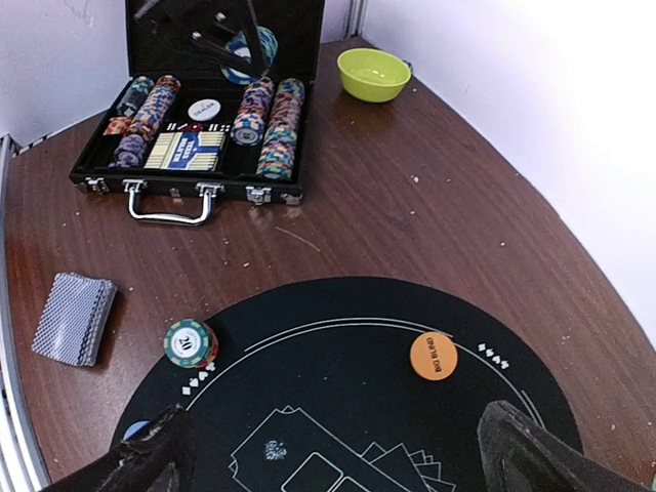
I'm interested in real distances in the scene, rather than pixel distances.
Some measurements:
As the crow flies, the point at 302,189 to the point at 62,33 is 47.1cm.
The point at 568,475 and the point at 458,35 are 59.1cm apart.
Between the point at 302,189 and the point at 568,475, the more distant from the lens is the point at 302,189.
Judging by eye, the point at 207,160 is 37.5cm from the camera.
Comparing how far the point at 62,33 and the point at 301,350 are from the camera, the nearer is the point at 301,350.
Taking depth into account, the point at 207,160 and the point at 301,350 are 23.4cm apart.
